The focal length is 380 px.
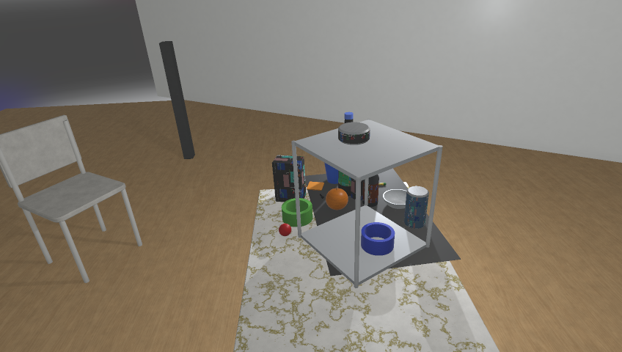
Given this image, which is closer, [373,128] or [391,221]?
[373,128]

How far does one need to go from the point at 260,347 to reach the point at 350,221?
20.12 inches

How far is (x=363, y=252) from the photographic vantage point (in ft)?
3.540

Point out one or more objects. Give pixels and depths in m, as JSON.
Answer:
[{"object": "can", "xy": [416, 207], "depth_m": 1.145}, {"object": "bowl", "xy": [395, 198], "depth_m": 1.339}]

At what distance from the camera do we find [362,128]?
0.993 metres

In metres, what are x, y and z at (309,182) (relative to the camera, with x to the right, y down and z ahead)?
(-0.007, 0.027, 1.472)

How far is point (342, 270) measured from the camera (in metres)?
1.018

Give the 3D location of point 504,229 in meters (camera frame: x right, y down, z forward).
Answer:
(1.286, 0.354, 2.515)

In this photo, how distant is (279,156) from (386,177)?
1.475 ft

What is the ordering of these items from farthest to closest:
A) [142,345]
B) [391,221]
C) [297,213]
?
1. [142,345]
2. [391,221]
3. [297,213]

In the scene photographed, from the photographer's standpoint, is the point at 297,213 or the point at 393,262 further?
the point at 297,213

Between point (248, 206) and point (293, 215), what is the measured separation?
175.2 centimetres

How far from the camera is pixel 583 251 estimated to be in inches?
90.18

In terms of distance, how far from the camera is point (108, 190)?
7.384 feet

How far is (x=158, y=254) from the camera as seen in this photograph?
7.946 feet

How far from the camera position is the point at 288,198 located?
4.423ft

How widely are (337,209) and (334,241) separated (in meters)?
0.173

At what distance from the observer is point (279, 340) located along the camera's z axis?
841 millimetres
